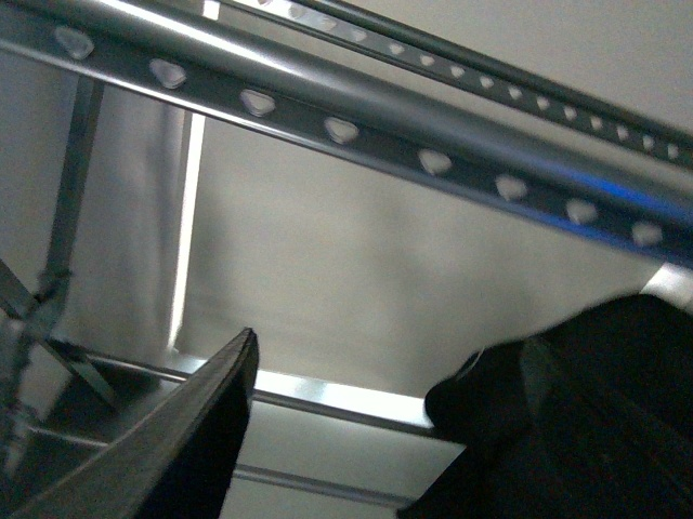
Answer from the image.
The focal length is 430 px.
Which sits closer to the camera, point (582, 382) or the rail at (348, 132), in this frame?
point (582, 382)
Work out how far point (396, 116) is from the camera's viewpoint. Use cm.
26.3
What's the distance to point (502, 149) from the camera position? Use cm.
27.2
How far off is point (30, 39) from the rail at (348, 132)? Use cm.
18.6
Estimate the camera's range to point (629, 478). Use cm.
6.8
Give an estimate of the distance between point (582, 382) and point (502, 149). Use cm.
22.0
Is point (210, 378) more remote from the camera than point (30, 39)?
No.
